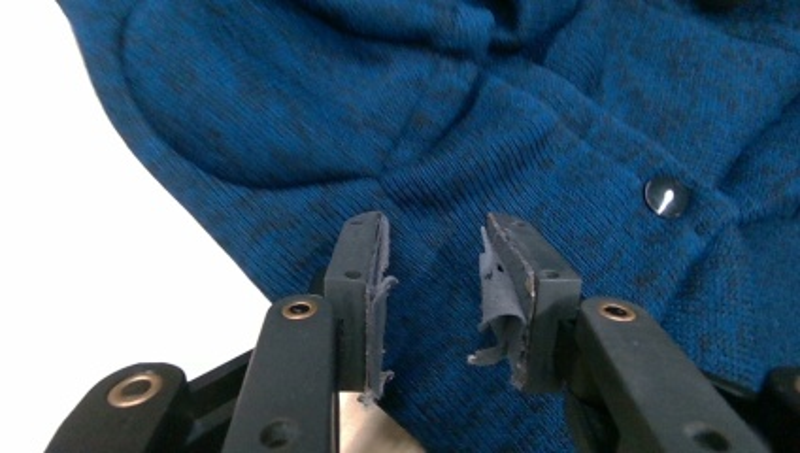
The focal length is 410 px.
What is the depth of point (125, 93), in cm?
10.5
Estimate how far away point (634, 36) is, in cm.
13.7
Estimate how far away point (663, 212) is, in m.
0.099
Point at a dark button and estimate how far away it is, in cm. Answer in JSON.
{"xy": [665, 191], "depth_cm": 10.1}
